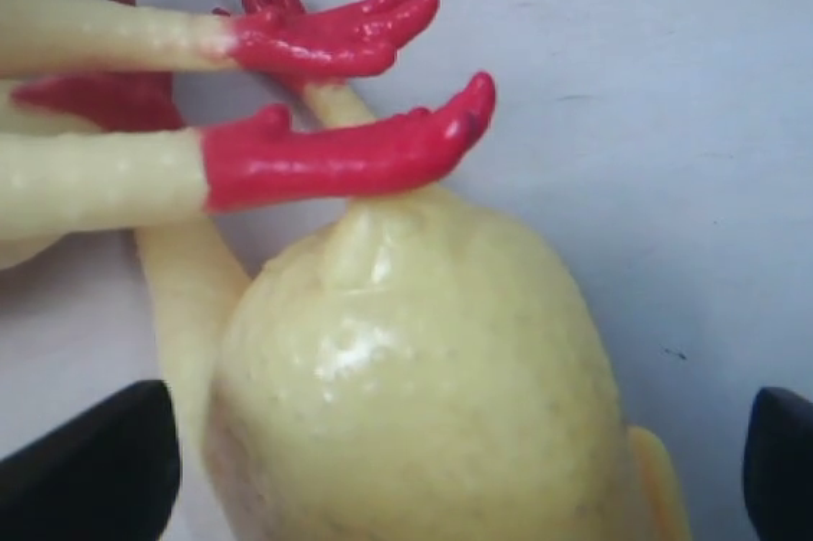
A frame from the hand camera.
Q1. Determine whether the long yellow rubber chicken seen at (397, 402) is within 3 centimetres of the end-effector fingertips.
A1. yes

